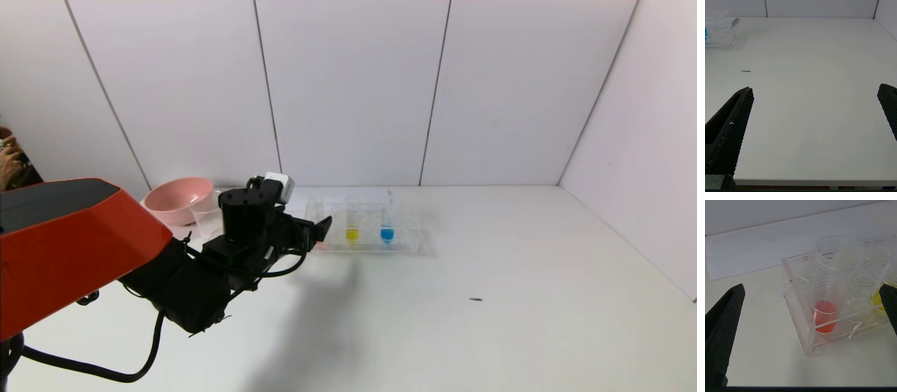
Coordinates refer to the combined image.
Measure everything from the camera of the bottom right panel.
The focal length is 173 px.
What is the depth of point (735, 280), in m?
0.253
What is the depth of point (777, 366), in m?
0.188
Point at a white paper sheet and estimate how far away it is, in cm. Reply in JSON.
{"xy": [749, 253], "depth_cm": 28.1}
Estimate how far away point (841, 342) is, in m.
0.202
